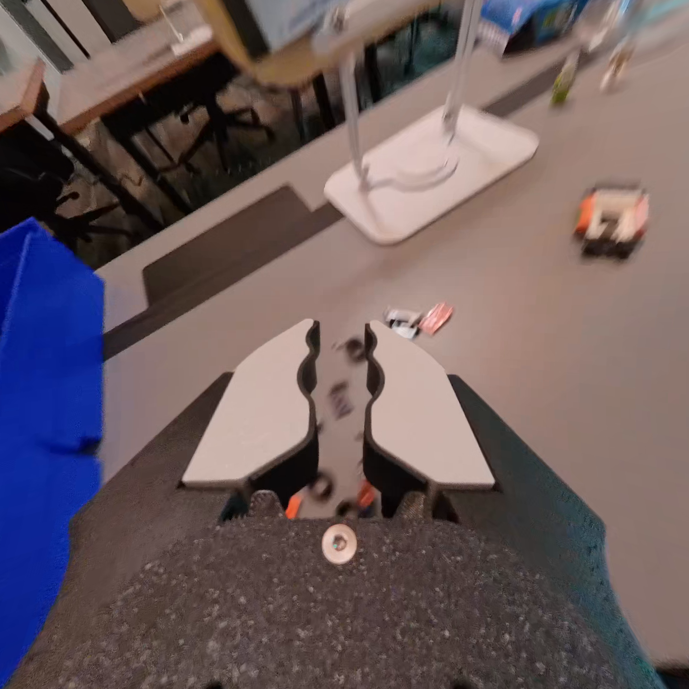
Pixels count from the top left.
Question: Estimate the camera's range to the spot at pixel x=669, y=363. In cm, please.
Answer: 20.5 centimeters

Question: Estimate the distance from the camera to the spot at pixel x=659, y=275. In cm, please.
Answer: 23.5 centimeters

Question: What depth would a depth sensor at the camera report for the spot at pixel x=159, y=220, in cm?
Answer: 185.2 centimeters

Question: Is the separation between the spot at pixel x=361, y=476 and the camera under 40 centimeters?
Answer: Yes

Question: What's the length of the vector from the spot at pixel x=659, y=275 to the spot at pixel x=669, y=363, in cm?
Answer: 8.0 centimeters

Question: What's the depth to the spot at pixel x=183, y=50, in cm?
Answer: 106.6 centimeters

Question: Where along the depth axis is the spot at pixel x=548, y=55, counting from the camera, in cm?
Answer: 41.6 centimeters

